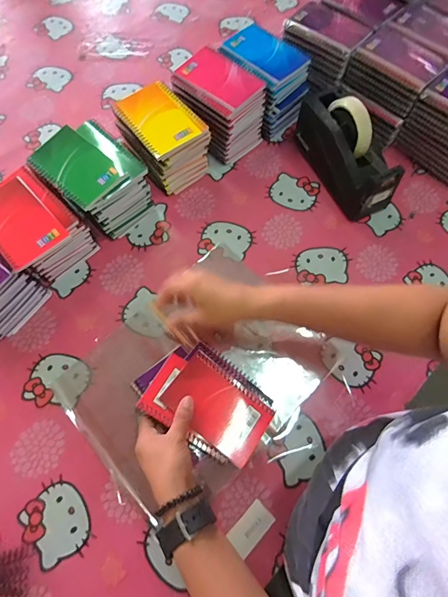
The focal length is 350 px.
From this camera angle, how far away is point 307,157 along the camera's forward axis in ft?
2.040

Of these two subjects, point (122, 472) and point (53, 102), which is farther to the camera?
point (53, 102)

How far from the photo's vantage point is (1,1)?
2.591 feet

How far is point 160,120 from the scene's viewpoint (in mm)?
533

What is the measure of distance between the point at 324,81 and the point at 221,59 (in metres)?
0.192

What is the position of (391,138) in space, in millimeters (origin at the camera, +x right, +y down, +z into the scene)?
(300, -288, 615)

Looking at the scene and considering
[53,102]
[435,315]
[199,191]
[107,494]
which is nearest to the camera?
[435,315]

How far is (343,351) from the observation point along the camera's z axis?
0.511m

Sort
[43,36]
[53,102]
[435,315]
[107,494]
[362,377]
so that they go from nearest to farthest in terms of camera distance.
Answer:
1. [435,315]
2. [107,494]
3. [362,377]
4. [53,102]
5. [43,36]

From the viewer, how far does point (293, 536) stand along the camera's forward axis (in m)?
0.381

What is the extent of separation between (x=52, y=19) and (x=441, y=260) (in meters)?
0.946

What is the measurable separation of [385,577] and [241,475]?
261 mm

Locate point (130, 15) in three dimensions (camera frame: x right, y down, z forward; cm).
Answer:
(-21.2, -64.5, 76.8)

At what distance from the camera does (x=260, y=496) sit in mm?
450

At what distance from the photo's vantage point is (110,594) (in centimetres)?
41.5

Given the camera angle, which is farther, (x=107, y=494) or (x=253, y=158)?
(x=253, y=158)

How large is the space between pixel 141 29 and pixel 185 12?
11.2 centimetres

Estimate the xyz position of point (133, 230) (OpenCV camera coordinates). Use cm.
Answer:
(-14.9, -11.2, 57.2)

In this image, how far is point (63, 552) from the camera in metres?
0.425

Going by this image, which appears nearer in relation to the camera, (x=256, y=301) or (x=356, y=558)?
(x=356, y=558)

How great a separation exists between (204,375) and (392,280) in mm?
326

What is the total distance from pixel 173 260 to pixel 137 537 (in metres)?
0.365

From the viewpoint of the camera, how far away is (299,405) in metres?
0.483
